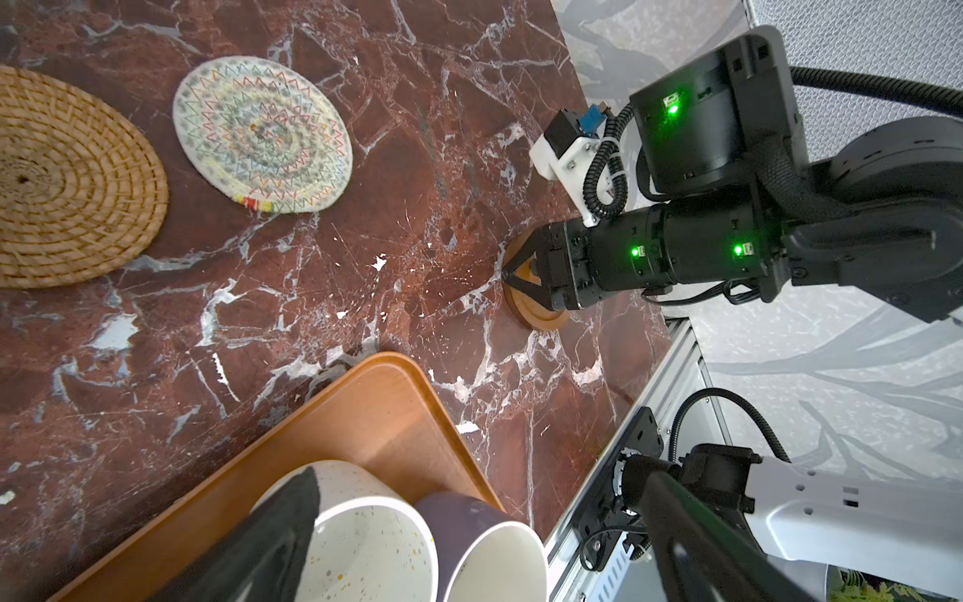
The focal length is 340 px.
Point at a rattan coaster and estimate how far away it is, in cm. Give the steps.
Location: (82, 172)
Endpoints: (84, 91), (84, 280)
Size in pixels = 280 − 91 = 189 px
Physical size ≈ 9.8 cm
Depth = focal length × physical size ÷ size in pixels = 340 × 9.8 ÷ 189 = 17.6 cm
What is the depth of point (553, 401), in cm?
38.3
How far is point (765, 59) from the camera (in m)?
0.159
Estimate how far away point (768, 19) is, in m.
0.349
